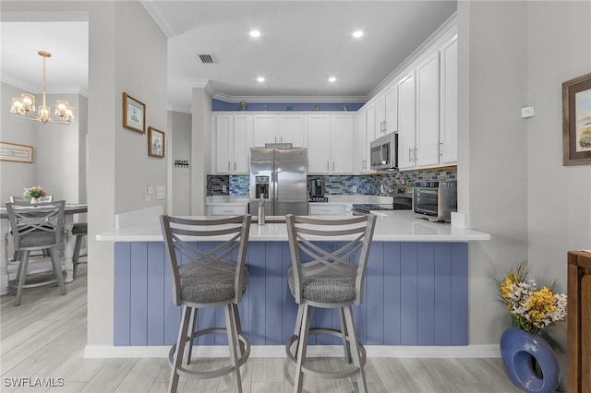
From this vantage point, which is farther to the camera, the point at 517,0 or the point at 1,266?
the point at 1,266

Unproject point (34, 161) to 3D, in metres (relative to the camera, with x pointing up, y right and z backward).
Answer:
(0.59, -4.47, -5.27)

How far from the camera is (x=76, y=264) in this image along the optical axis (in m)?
3.98

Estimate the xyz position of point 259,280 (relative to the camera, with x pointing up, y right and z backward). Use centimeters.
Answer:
(-60, -25, -217)

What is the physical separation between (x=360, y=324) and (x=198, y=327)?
1151mm

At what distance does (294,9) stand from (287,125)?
2453 millimetres

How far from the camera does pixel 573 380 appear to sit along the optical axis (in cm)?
115

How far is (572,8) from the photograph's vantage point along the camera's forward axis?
180cm

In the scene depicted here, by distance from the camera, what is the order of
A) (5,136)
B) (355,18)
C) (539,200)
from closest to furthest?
(539,200)
(355,18)
(5,136)

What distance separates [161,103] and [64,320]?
2158mm

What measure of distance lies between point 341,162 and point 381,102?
1488 millimetres

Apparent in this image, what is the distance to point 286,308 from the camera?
2174mm

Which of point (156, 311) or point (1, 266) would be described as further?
point (1, 266)

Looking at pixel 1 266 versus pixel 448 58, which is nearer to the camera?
pixel 448 58

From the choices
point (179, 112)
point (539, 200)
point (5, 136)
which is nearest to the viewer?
point (539, 200)

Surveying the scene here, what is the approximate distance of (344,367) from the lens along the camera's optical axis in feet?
6.60

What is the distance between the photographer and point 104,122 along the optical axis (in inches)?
85.0

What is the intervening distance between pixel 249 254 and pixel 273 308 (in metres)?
0.42

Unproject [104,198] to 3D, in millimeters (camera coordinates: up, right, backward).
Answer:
(-16, -1344, -2166)

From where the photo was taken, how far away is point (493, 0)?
211 cm

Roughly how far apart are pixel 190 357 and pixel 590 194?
8.61ft

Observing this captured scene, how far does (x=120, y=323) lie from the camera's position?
84.8 inches

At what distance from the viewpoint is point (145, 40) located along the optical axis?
264 centimetres
